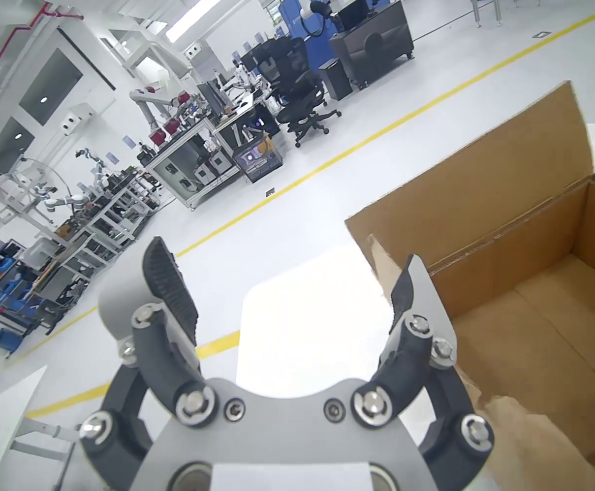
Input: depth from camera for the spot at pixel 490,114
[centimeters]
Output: 160.2 centimeters
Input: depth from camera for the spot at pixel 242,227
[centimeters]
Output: 238.7 centimeters
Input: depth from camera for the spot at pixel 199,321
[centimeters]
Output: 178.7 centimeters
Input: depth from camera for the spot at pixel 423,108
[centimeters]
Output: 208.0 centimeters
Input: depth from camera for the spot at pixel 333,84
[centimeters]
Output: 326.3 centimeters
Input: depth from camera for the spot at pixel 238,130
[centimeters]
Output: 291.8 centimeters
